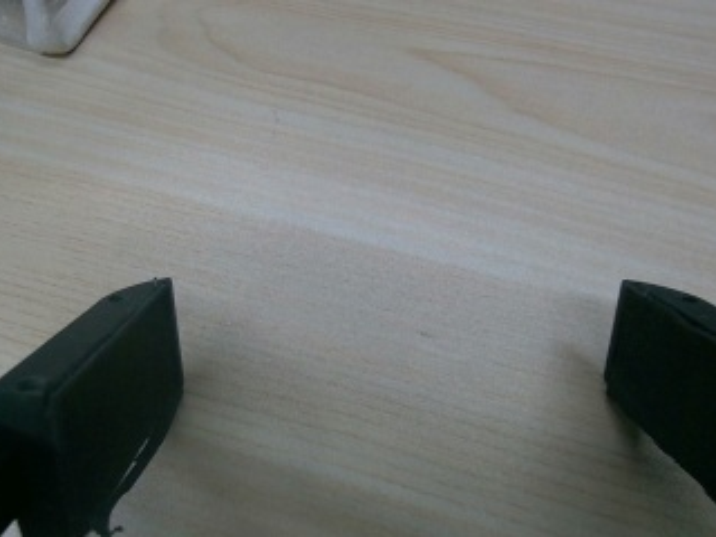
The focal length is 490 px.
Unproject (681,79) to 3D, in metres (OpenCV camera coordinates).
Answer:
(0.096, -0.056, 0.146)

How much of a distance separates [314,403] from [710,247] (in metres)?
0.102

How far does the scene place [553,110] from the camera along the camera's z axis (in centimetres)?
13.9

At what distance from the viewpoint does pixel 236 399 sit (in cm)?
9.9

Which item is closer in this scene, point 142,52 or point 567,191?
point 567,191

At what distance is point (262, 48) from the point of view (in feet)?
0.486

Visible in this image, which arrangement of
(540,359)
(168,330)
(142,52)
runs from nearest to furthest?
(168,330) → (540,359) → (142,52)

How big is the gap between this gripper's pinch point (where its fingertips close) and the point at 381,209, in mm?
25

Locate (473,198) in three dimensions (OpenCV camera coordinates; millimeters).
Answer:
(29, -18, 124)

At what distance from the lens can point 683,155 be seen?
132 millimetres

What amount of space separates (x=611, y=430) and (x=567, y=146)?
7.5 centimetres

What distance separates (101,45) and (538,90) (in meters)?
0.133

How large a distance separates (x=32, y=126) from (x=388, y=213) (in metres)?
0.101

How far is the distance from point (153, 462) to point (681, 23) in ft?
0.643

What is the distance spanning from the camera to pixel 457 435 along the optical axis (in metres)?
0.097

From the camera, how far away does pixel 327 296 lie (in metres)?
0.110

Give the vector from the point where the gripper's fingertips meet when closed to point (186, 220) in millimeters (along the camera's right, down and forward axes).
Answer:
(-49, -20, 6)

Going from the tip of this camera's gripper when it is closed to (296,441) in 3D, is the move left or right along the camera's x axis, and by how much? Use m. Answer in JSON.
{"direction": "left", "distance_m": 0.019}

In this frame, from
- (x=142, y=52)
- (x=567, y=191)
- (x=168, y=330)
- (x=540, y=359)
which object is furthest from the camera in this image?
(x=142, y=52)

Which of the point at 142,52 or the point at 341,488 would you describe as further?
the point at 142,52

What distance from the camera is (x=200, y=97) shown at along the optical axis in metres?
0.138

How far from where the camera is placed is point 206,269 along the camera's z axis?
0.113m

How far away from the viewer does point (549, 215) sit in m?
0.122

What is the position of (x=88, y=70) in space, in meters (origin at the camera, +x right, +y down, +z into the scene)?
(-0.080, -0.059, 0.142)

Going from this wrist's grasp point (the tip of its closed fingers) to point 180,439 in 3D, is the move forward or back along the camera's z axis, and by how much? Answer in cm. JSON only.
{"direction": "back", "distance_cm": 1.8}

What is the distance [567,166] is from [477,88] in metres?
0.035

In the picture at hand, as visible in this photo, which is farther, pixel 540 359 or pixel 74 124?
pixel 74 124
